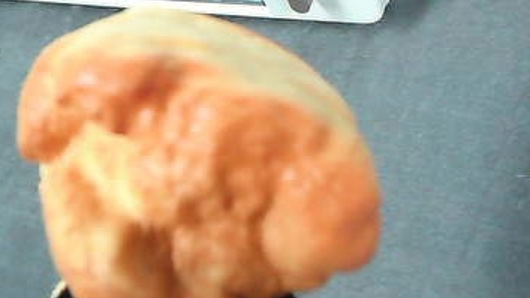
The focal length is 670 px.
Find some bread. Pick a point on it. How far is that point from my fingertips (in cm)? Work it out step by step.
Where the fingertips would meet: at (176, 255), depth ≈ 12.3 cm
Bread: at (198, 186), depth ≈ 7.9 cm
Forward = object depth − fingertip depth = 7.9 − 12.3 = -4.4 cm
Right of the fingertips ≈ 0.2 cm
Down from the fingertips ≈ -1.9 cm
Distance = √(forward² + right² + down²) = √((-4.4)² + 0.2² + (-1.9)²) = 4.8 cm
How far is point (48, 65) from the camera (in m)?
0.09
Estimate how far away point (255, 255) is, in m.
0.08
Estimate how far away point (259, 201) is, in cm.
8.1
